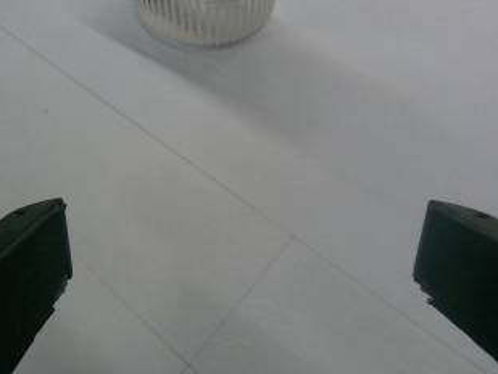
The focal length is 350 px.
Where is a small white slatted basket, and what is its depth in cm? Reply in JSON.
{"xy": [199, 21], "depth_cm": 26.5}
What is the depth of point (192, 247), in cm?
21.0
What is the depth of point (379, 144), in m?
0.237
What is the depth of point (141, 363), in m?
0.182
